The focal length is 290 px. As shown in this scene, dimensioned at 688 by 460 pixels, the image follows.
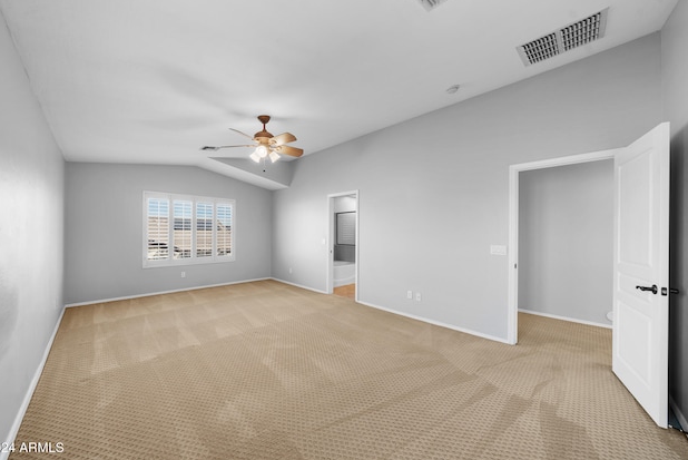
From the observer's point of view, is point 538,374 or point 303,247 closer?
point 538,374

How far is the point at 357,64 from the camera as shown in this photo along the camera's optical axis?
280 cm

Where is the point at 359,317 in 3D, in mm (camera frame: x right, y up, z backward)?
(231, -1379, -4505)

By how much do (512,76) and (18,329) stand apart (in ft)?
16.6

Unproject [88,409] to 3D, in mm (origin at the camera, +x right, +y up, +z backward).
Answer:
(-1974, -1385, -2192)

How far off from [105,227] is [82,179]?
0.94 meters

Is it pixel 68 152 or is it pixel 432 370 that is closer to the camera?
pixel 432 370

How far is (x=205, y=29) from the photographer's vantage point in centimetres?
217

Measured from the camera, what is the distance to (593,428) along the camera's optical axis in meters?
2.01

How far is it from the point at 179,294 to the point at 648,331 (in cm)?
697

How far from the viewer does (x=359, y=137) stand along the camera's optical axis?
532 cm

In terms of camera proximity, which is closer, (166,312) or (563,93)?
(563,93)

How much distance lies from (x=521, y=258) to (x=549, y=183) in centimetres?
127

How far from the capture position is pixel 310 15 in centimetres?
212

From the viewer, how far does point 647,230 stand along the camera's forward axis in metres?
2.21

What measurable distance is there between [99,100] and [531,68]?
182 inches

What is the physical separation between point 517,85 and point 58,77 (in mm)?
4679

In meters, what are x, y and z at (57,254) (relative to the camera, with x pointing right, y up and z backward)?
(-4.17, -0.36, -4.13)

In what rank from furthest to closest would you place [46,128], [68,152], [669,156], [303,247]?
[303,247] > [68,152] > [46,128] > [669,156]

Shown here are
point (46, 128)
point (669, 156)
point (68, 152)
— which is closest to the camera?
point (669, 156)

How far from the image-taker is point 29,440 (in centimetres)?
187

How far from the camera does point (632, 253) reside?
2.41m

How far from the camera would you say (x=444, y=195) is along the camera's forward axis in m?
4.08
